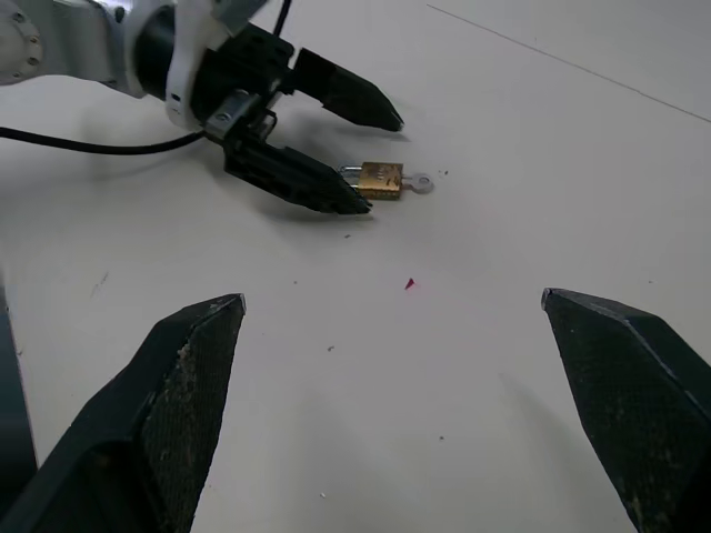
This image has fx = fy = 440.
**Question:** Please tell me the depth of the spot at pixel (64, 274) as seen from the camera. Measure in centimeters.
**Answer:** Maybe 21.6 cm.

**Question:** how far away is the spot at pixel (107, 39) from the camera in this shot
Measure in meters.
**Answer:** It's about 0.211 m away.

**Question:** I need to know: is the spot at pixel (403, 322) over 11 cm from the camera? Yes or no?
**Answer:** yes

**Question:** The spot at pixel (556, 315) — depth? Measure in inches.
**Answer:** It's about 3.8 in away.

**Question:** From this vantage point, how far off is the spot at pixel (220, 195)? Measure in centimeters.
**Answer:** It's roughly 24.1 cm from the lens.

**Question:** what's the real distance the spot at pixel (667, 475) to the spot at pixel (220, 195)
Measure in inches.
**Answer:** 8.8 in or so.

